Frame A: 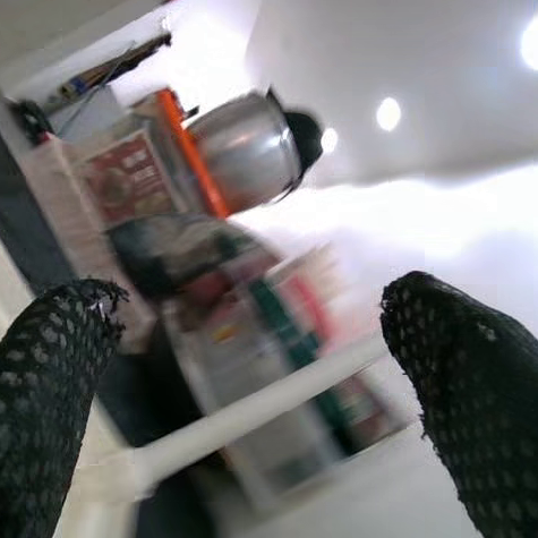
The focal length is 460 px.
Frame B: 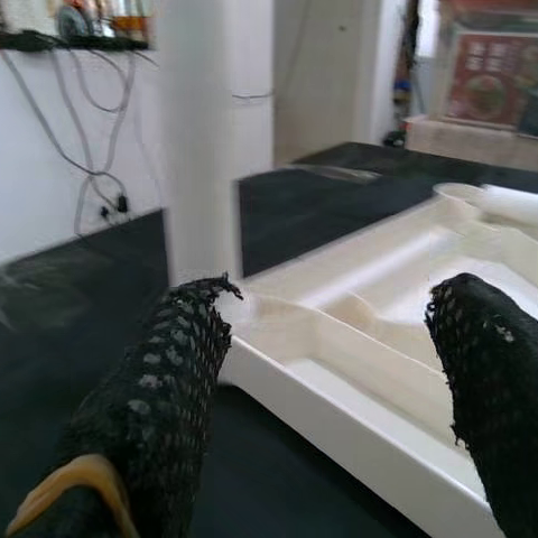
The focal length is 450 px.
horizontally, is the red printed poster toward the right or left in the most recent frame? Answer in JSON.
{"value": "right"}
